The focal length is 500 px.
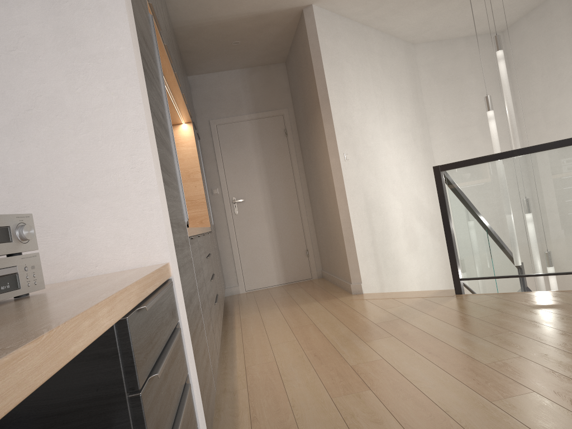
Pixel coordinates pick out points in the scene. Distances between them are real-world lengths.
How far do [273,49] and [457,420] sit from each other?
4.68 meters

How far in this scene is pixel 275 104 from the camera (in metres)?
6.10

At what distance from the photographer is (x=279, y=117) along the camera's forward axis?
6.10 meters

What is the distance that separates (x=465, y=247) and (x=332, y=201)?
147 centimetres

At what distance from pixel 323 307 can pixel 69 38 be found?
3.24m

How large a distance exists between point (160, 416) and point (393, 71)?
5.41 meters

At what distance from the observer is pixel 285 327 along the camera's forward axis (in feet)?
12.2

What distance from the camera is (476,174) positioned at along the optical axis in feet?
12.0

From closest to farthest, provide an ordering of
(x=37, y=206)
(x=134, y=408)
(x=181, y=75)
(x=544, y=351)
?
(x=134, y=408) < (x=37, y=206) < (x=544, y=351) < (x=181, y=75)

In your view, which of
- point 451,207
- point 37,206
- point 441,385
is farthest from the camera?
point 451,207

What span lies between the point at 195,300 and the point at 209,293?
924 mm

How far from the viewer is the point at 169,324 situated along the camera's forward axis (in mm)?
1238

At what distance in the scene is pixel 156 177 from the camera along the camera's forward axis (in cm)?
143

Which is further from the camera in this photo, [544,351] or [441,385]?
[544,351]

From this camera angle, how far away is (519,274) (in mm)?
3533

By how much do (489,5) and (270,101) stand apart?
267 centimetres

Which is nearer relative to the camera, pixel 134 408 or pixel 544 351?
pixel 134 408

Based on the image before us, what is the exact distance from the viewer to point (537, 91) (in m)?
5.99

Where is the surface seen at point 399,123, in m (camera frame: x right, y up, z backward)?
(1.30, 1.04, -5.66)

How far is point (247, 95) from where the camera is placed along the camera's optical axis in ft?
19.9

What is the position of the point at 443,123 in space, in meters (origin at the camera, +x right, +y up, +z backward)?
(2.02, 1.17, -6.33)

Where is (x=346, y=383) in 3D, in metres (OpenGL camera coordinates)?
(0.28, -0.79, -2.32)
